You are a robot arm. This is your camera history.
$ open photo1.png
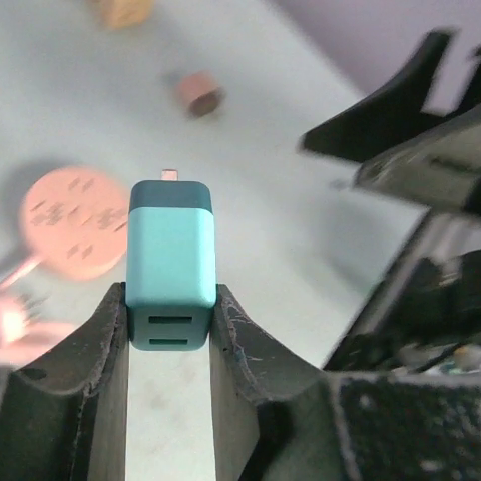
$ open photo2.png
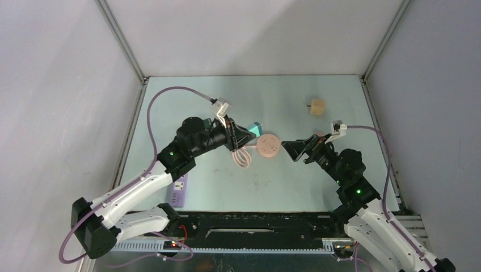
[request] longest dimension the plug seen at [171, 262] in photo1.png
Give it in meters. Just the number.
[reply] 0.054
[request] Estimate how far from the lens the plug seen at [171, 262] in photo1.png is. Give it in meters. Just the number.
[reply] 0.124
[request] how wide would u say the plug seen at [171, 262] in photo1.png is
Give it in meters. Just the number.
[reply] 0.025
